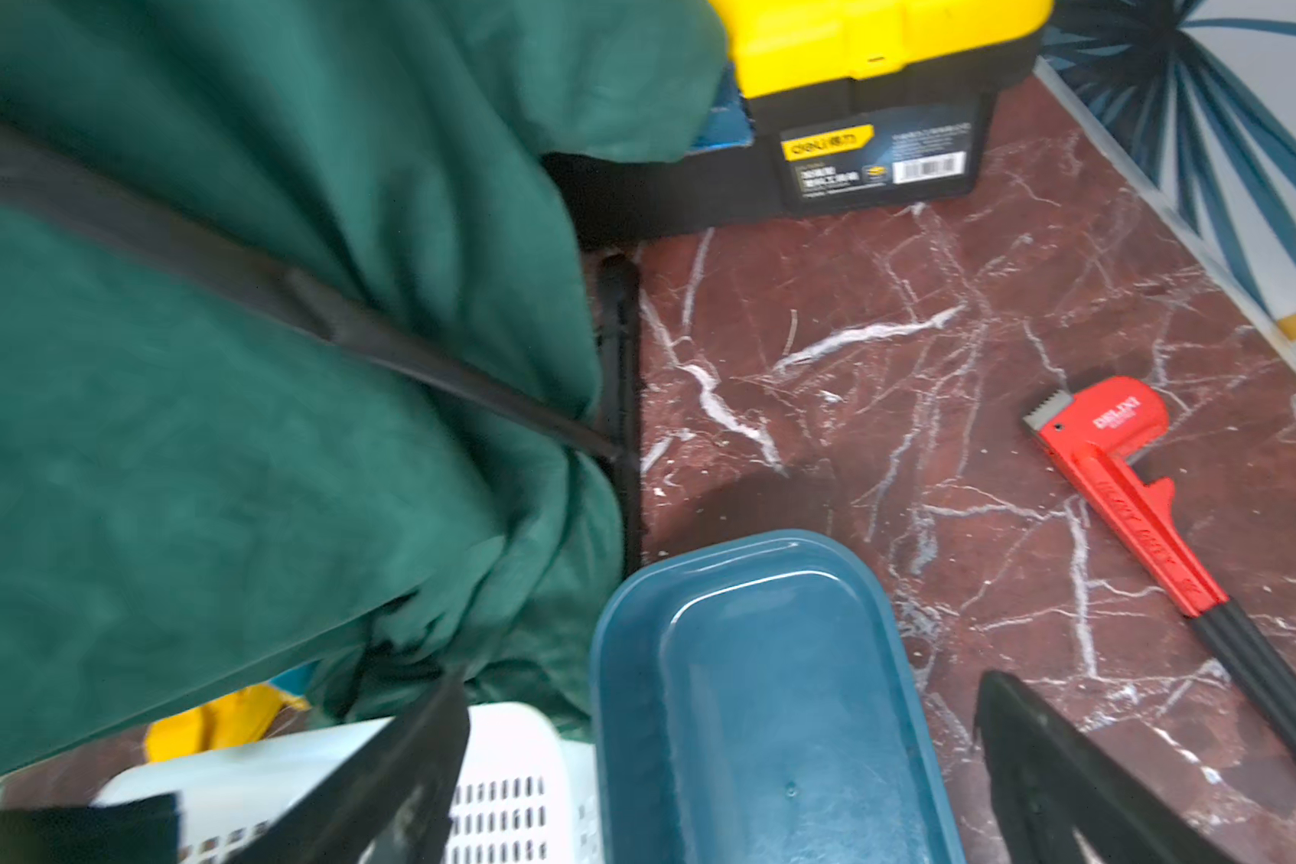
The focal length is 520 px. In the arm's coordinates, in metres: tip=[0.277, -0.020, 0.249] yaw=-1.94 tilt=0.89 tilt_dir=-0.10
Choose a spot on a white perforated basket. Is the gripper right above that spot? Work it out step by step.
White perforated basket: at (526, 806)
Spot straight below the gripper: (846, 651)
Error right in the image ≈ -0.139 m
Error up in the image ≈ -0.060 m
Image right, in the arm's axes = (cos(yaw), sin(yaw)) = (cos(-1.94), sin(-1.94)) = (-0.361, -0.933)
Image up, in the arm's axes = (-sin(yaw), cos(yaw)) = (0.933, -0.361)
Move = error right × image right + error up × image up = -0.139 × (-0.361, -0.933) + (-0.060) × (0.933, -0.361) = (-0.006, 0.151) m
Goal = tip + move = (0.277, -0.020) + (-0.006, 0.151) = (0.271, 0.131) m
Length of the move = √((-0.006)² + 0.151²) = 0.151 m
Lined up (within 0.02 m)? 0.151 ≥ 0.02, so no
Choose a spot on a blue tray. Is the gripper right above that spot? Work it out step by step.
Blue tray: at (760, 727)
Spot straight below the gripper: (846, 651)
Error right in the image ≈ -0.053 m
Error up in the image ≈ -0.040 m
Image right, in the arm's axes = (cos(yaw), sin(yaw)) = (cos(-1.94), sin(-1.94)) = (-0.361, -0.933)
Image up, in the arm's axes = (-sin(yaw), cos(yaw)) = (0.933, -0.361)
Move = error right × image right + error up × image up = -0.053 × (-0.361, -0.933) + (-0.040) × (0.933, -0.361) = (-0.018, 0.064) m
Goal = tip + move = (0.277, -0.020) + (-0.018, 0.064) = (0.259, 0.044) m
Length of the move = √((-0.018)² + 0.064²) = 0.066 m
Lined up (within 0.02 m)? 0.066 ≥ 0.02, so no
